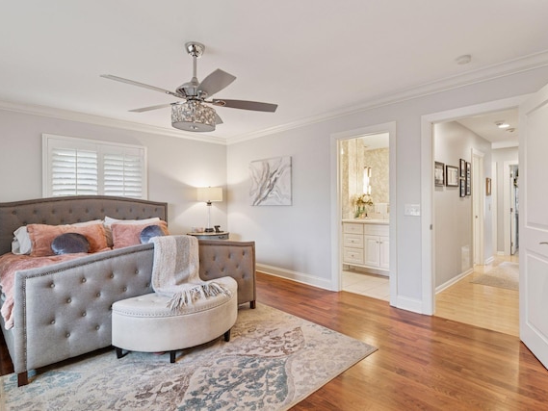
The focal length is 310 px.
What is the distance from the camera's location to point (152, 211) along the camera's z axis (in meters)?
4.83

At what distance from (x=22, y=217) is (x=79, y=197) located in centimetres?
64

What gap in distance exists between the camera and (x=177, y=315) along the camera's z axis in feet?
7.76

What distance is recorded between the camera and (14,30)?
2221 mm

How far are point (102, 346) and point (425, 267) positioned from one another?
3190 mm

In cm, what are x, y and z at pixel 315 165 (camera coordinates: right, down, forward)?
(60, -59, 452)

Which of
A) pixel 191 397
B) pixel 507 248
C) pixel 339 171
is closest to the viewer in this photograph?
pixel 191 397

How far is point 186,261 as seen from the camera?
2.84m

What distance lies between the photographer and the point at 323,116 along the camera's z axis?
14.4ft

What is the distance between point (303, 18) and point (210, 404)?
257cm

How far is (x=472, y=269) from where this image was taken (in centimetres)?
528

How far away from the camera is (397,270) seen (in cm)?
365

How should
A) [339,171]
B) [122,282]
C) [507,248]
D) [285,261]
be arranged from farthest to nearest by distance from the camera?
[507,248] → [285,261] → [339,171] → [122,282]

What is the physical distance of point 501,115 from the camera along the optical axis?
423 centimetres

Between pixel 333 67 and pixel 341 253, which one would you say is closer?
pixel 333 67

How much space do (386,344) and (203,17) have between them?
292 cm

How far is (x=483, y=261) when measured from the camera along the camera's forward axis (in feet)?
19.3

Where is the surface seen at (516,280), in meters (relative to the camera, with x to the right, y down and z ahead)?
(3.65, 1.13, 4.69)

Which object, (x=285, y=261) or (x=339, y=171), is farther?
(x=285, y=261)

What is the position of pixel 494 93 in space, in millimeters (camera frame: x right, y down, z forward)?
(2083, -1056, 2948)

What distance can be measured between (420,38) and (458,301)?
3058 millimetres

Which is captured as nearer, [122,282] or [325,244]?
[122,282]

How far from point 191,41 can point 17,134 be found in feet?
9.63
